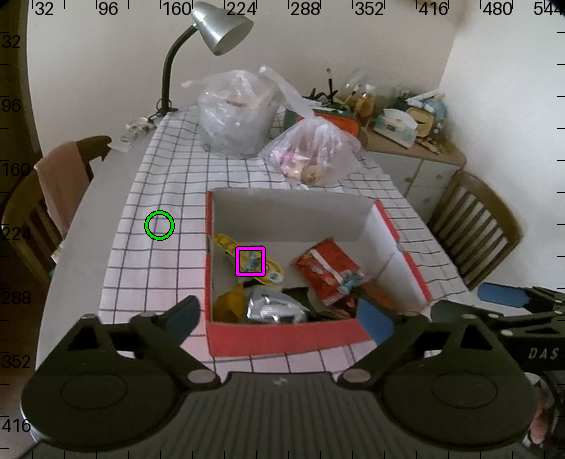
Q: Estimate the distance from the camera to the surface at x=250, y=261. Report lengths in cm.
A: About 38.3 centimetres.
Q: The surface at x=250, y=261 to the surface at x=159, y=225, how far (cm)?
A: About 19.1 centimetres.
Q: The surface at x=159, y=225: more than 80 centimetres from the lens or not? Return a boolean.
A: False
